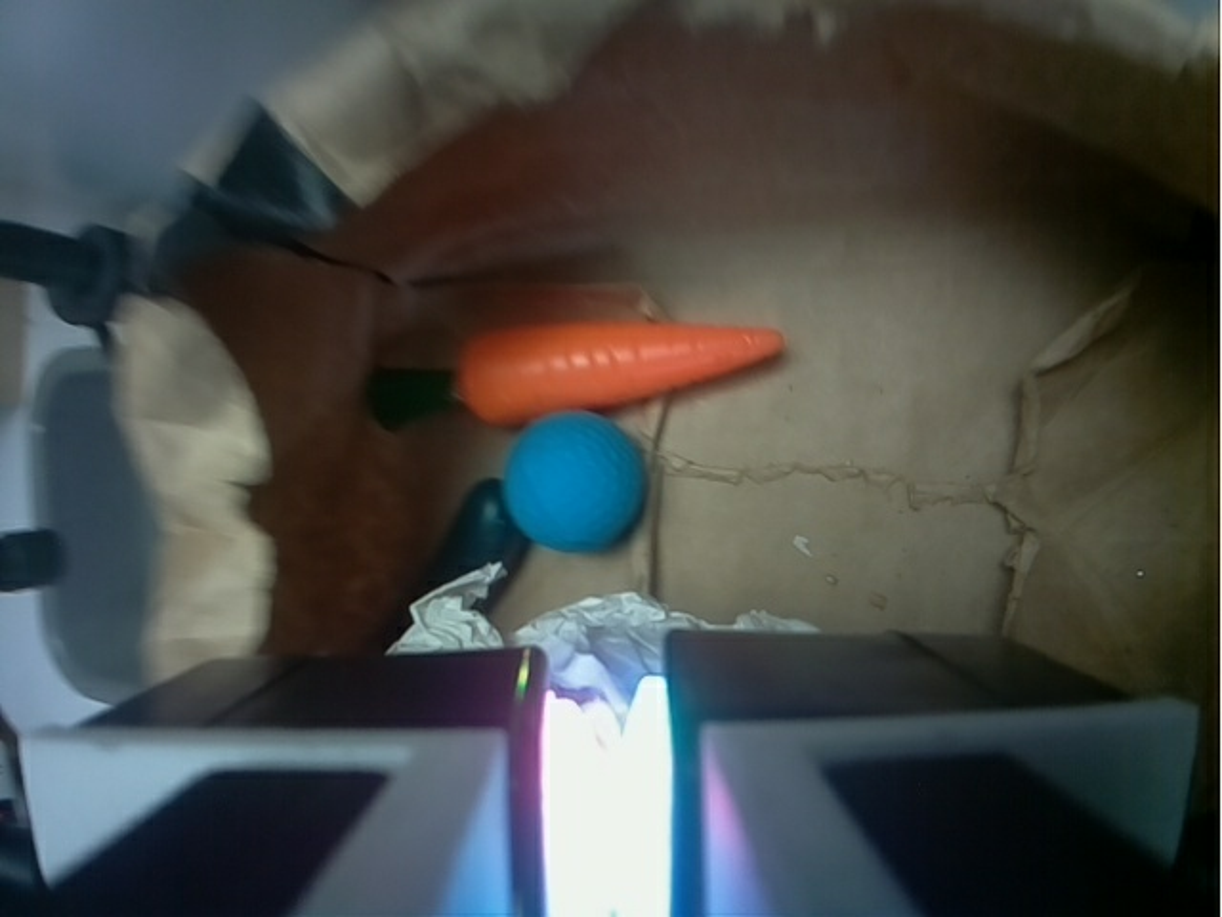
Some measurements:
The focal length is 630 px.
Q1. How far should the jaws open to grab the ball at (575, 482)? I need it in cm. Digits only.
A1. 4.0

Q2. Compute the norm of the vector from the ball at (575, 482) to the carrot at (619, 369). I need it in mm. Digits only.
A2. 35

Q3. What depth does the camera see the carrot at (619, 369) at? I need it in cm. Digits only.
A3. 17.6

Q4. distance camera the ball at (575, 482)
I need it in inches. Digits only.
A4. 6.5

